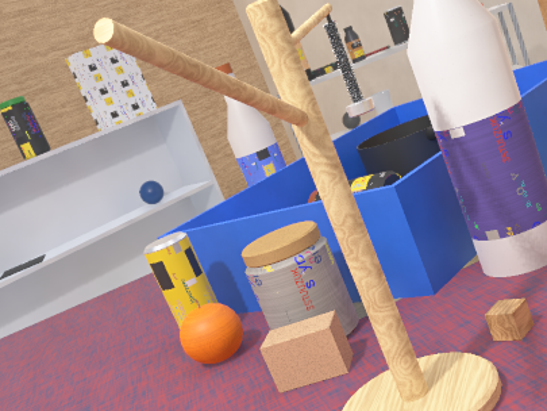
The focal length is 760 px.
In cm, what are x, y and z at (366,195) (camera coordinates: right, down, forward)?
(9.4, -1.0, 76.1)

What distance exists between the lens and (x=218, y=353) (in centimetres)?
80.0

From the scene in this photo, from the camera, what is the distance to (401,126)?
132.7 cm

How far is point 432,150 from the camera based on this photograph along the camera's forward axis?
1171 mm

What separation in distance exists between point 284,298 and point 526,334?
23.2cm

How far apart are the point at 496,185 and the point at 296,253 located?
0.649 ft

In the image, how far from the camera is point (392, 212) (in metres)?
0.748

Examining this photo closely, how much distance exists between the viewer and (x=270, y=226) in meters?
0.871

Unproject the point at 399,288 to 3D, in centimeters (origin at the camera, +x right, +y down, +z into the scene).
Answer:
(13.1, 8.7, 78.1)

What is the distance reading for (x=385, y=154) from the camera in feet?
3.893

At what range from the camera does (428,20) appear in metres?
0.687

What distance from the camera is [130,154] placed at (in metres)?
2.253
